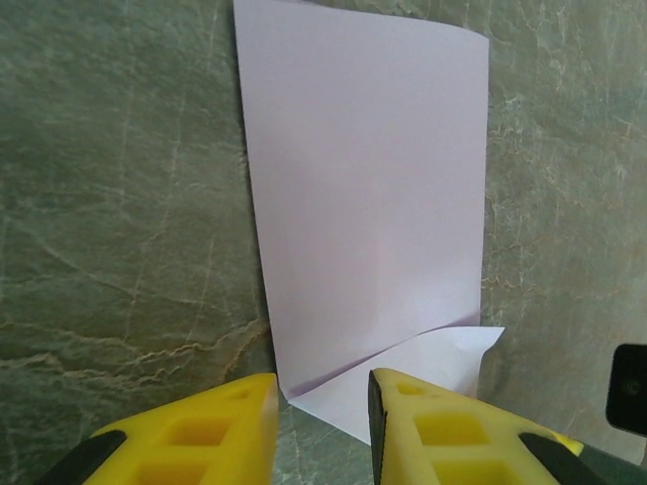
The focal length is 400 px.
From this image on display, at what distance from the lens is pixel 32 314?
70 mm

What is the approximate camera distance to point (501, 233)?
0.18m

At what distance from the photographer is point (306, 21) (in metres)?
0.10

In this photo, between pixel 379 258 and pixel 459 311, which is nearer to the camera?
pixel 379 258

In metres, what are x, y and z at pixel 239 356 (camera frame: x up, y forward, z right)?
(-0.028, 0.098, -0.020)

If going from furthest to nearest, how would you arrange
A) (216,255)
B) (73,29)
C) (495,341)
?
1. (495,341)
2. (216,255)
3. (73,29)

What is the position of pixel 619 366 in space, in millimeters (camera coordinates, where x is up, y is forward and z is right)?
(-61, 196, 150)

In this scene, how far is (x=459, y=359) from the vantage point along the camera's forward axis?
16.5 cm

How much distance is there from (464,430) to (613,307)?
1.035 feet

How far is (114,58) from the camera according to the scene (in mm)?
73

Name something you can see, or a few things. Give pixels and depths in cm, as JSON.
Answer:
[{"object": "table", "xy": [121, 202], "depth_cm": 7.6}]

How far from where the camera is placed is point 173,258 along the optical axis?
0.08 metres

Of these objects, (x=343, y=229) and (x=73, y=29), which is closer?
(x=73, y=29)

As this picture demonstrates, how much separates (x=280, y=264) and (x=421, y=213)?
59mm

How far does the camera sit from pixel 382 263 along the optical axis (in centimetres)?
12.7

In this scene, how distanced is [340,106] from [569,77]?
0.16 metres

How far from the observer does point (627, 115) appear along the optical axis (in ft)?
0.88
